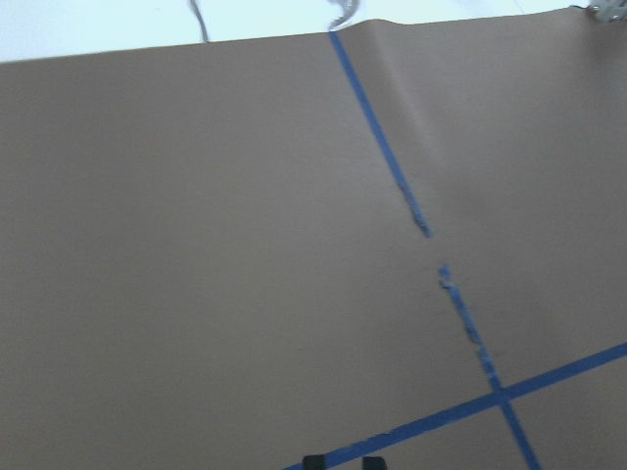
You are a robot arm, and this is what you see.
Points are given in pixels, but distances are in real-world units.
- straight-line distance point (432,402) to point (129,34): 483 mm
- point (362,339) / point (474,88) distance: 321 mm
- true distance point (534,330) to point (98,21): 547 mm
